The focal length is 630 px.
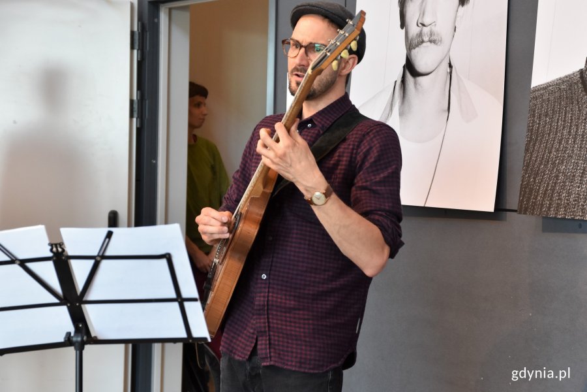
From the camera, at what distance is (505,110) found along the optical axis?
214 centimetres

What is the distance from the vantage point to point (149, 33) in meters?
3.20

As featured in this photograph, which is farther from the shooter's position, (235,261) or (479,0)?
(479,0)

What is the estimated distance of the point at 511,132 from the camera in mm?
2133

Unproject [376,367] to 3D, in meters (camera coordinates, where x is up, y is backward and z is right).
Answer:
(-0.68, -2.50, 0.33)

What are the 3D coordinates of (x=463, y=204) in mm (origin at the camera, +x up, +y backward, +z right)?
(-28, -2203, 593)

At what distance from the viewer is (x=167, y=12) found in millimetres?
3229

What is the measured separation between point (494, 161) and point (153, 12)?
1.94m

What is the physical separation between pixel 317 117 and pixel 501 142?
816mm

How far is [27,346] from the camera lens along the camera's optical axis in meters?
1.81

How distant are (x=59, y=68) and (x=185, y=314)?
6.42ft

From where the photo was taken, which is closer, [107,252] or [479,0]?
[107,252]

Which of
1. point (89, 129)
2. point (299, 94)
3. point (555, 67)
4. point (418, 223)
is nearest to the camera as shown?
point (299, 94)

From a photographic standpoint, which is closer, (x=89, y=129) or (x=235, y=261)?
(x=235, y=261)

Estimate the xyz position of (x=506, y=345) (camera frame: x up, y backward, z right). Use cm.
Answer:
(-51, -215, 73)

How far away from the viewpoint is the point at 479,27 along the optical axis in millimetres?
2166

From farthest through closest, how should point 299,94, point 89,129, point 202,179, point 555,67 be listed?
point 202,179 > point 89,129 > point 555,67 > point 299,94

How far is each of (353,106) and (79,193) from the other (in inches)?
73.9

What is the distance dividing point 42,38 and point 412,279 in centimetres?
212

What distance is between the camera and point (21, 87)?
3074 millimetres

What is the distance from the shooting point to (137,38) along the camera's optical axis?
315 cm

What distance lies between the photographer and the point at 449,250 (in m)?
2.30

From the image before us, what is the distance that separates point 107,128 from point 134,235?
175 centimetres
